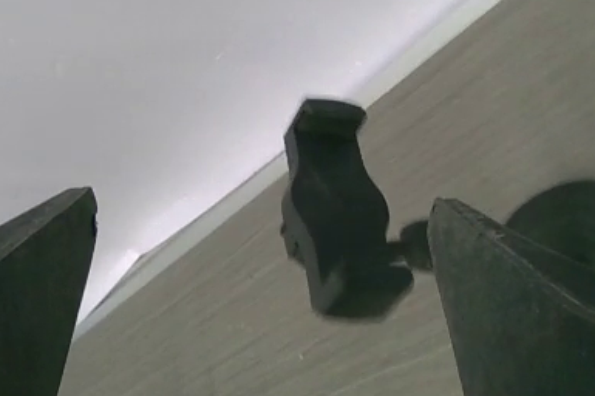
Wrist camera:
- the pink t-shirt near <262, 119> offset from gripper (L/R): No pink t-shirt visible.
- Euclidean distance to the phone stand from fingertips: 5cm.
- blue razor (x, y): Blue razor not found.
